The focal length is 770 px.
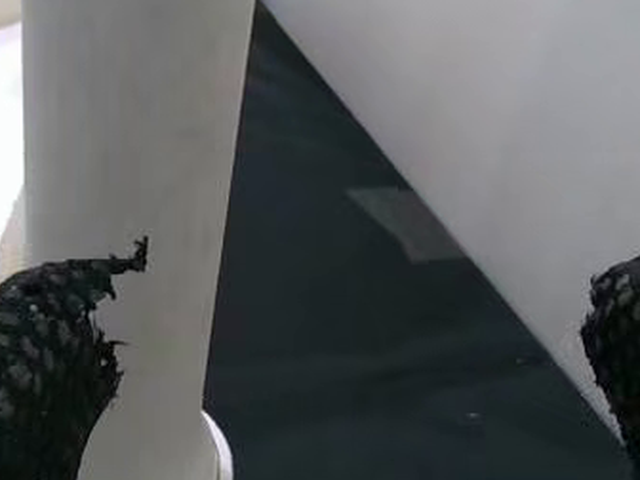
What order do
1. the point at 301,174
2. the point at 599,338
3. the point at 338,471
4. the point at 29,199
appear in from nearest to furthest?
the point at 599,338 → the point at 29,199 → the point at 338,471 → the point at 301,174

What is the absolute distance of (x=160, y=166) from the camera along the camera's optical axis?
0.416 feet

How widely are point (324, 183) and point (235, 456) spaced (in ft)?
0.581

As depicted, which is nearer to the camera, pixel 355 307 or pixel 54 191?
pixel 54 191

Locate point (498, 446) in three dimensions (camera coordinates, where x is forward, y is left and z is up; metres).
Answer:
(0.252, -0.058, -0.067)

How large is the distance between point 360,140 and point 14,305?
0.356 meters

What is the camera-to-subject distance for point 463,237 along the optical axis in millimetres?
352

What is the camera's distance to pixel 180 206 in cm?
13.3

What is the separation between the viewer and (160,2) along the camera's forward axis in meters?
0.114

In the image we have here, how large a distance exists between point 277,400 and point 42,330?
17.7 cm

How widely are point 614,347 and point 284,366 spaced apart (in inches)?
6.99

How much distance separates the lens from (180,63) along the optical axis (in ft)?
0.394

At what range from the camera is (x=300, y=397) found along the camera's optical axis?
0.251m

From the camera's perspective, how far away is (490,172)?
33.0 cm

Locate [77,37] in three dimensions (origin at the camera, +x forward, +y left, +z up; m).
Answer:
(0.116, 0.037, 0.031)

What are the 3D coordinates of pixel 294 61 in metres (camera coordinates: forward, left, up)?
(0.496, 0.016, 0.115)

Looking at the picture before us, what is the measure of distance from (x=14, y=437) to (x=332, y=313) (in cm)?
22.8

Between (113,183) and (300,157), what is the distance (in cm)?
26.8

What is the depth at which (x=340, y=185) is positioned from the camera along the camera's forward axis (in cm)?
37.6

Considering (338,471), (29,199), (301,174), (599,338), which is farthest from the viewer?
(301,174)

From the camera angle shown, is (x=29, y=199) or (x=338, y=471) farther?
(x=338, y=471)

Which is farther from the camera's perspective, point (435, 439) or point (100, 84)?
point (435, 439)

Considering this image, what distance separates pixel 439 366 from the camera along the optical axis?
281mm
